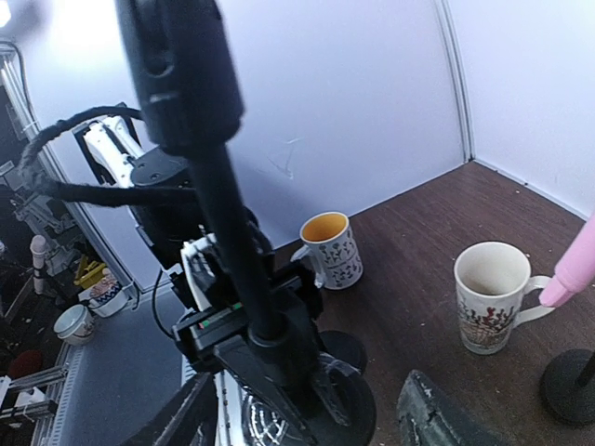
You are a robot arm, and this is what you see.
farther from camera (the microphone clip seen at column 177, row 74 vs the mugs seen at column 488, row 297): mugs
